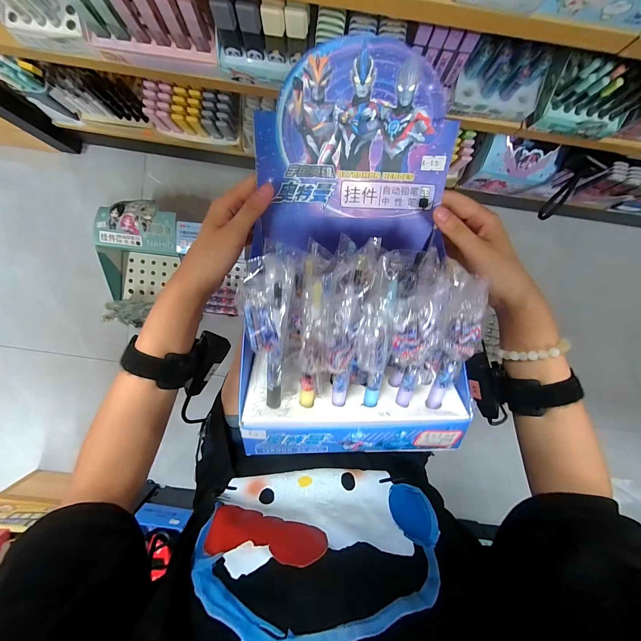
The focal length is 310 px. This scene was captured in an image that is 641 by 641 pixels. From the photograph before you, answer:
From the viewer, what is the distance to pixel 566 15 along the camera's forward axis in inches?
12.20

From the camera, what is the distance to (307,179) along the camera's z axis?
0.962 feet

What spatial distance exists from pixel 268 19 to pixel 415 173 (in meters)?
0.294

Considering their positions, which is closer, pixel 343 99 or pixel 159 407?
pixel 343 99

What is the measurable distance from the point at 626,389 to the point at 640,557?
1121 mm

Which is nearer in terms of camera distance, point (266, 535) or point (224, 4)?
point (266, 535)

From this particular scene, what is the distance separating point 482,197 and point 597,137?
0.270 metres

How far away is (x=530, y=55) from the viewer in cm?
41.5

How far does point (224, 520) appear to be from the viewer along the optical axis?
243mm

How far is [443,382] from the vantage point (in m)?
0.245

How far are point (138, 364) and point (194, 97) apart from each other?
0.558m

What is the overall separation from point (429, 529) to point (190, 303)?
0.293 m

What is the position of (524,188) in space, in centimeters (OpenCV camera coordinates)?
(43.9, -28.5, 65.7)

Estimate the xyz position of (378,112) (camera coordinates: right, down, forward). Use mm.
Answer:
(51, -184, 271)

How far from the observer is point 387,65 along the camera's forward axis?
25.6 cm

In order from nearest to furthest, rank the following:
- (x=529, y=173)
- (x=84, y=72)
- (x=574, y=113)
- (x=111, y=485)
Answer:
(x=111, y=485) < (x=574, y=113) < (x=84, y=72) < (x=529, y=173)

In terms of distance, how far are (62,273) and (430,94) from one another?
94.8cm

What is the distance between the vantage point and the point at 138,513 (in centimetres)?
70.0

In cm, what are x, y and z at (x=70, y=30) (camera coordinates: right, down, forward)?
(-34.6, -40.1, 42.4)

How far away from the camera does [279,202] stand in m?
0.300

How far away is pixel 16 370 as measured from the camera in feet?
2.667

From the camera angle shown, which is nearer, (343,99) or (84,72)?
(343,99)

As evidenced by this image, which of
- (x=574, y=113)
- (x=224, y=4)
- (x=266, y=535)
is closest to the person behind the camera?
(x=266, y=535)
